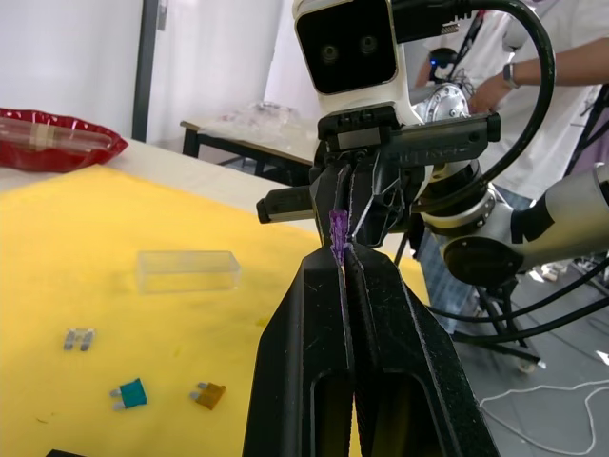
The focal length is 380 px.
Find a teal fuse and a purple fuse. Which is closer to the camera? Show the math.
Teal fuse: at (131, 392), depth: about 23.8 cm
Purple fuse: at (339, 226), depth: about 10.1 cm
Depths: 10.1 < 23.8
Closer to the camera: purple fuse
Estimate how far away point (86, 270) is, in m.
0.350
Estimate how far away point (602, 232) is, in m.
0.279
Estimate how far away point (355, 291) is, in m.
0.075
